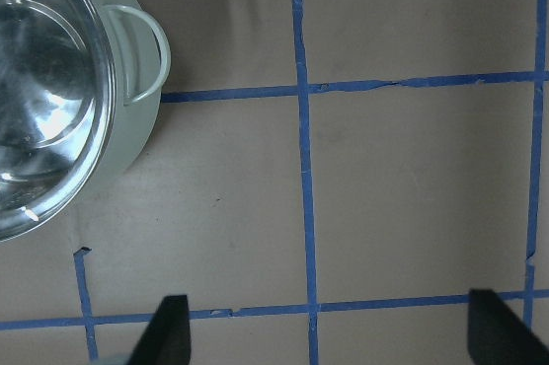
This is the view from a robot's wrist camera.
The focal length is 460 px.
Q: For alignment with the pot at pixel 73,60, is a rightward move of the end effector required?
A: No
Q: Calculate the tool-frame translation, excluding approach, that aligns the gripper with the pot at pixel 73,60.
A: Left: 206 millimeters; up: 98 millimeters
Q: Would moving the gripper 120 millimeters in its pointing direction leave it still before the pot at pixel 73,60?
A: Yes
